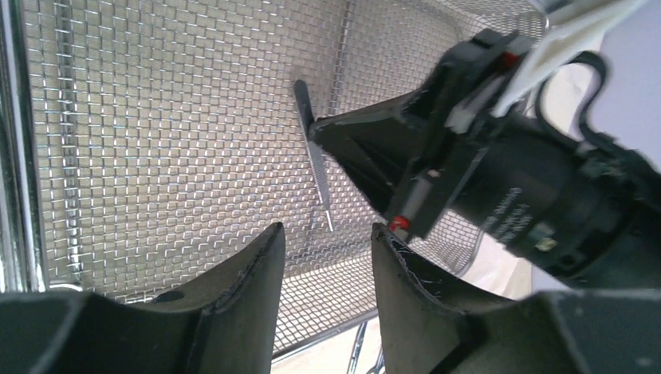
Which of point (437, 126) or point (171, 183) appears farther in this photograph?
point (171, 183)

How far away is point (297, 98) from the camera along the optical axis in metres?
0.229

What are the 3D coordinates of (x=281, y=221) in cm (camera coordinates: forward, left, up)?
(25.6, 3.6, -2.6)

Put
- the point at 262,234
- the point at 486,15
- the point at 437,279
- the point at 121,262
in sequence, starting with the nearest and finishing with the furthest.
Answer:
the point at 437,279, the point at 262,234, the point at 121,262, the point at 486,15

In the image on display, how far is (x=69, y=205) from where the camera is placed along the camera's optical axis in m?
0.164

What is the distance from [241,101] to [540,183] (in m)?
0.161

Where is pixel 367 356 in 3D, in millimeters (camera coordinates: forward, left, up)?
(417, -46, -209)

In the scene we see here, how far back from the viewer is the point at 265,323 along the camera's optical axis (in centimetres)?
9.7

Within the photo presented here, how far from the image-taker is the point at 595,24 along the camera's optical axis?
105 mm

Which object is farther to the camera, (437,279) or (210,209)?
(210,209)

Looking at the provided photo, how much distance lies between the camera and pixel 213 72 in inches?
7.41

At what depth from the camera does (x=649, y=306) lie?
0.107ft

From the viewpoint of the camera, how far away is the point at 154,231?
0.196 m

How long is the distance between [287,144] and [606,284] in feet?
0.608

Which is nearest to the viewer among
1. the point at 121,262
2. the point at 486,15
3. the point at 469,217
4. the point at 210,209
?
the point at 469,217

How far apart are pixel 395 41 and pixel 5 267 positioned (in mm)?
264

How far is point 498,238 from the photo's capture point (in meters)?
0.154

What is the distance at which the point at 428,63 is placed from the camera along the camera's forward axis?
305 mm

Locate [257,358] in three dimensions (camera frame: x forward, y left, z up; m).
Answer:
(0.088, 0.019, -0.045)

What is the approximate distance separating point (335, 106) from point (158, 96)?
0.396 feet

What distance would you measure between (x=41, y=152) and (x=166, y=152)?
0.052 m

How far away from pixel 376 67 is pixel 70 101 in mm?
198

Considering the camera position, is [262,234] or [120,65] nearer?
[262,234]
